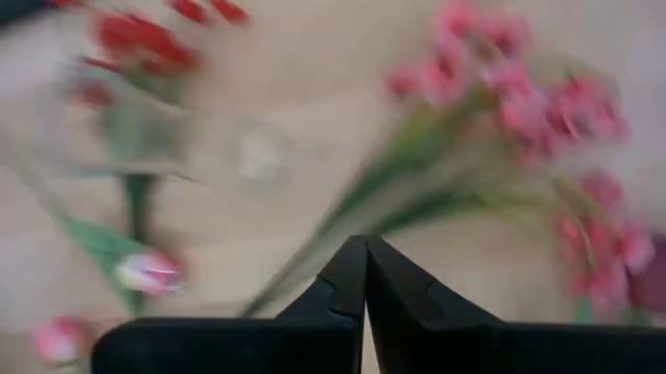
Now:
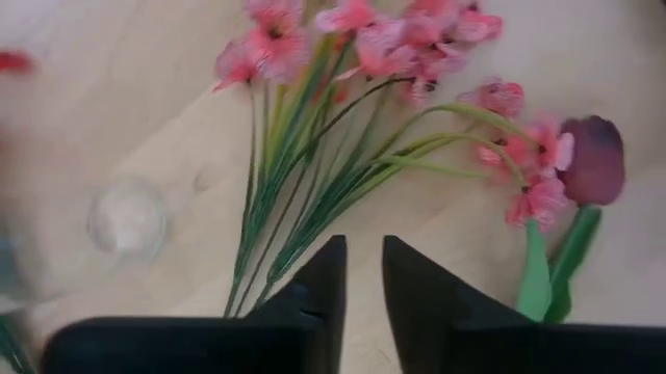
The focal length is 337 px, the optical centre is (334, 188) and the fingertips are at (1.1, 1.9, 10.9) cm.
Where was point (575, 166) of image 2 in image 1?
[646, 274]
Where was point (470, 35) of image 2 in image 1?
[595, 124]
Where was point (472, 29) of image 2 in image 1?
[598, 119]
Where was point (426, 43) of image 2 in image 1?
[557, 119]
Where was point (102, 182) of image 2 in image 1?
[254, 119]
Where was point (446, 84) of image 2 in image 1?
[560, 160]
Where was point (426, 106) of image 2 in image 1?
[535, 170]
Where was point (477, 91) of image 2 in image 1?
[583, 175]
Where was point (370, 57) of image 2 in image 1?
[513, 112]
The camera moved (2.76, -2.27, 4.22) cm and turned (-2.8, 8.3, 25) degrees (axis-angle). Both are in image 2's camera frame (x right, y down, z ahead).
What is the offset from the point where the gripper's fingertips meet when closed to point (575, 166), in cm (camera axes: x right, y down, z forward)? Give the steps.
Match in image 1: (646, 274)
Lens distortion: small
Without the rotation = (646, 274) rotated by (2.8, -8.3, -25) degrees = (569, 135)
Parallax in y = 135 - 166 = -31 px
Pixels from centre = 135 - 188 = -53 px
Depth = (focal length * move down - pixels from centre * move ahead) / parallax = (337 * (-2.27) - (-53) * 4.22) / (-31) = (-764.99 - (-223.66)) / (-31) = -541.33 / (-31) = 17.5 cm
Right of the camera ≈ 12.7 cm
Down from the camera ≈ -1.1 cm
Offset = (right, down, depth) - fingertips = (12.7, -1.1, 17.5) - (1.1, 1.9, 10.9) = (11.6, -3.0, 6.6) cm
Between the fingers? no
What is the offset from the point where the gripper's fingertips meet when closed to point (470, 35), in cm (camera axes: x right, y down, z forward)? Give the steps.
Match in image 1: (595, 124)
Lens distortion: small, but the point shifts too little to triangulate reliably
Depth ≈ 17.3 cm
Right of the camera = (x - centre x) * depth / focal length = (470 - 334) * 17.3 / 337 = 7.0 cm
Down from the camera = (y - centre y) * depth / focal length = (35 - 188) * 17.3 / 337 = -7.9 cm
Offset = (right, down, depth) - fingertips = (7.0, -7.9, 17.3) - (1.1, 1.9, 10.9) = (5.9, -9.8, 6.4) cm
Between the fingers? no
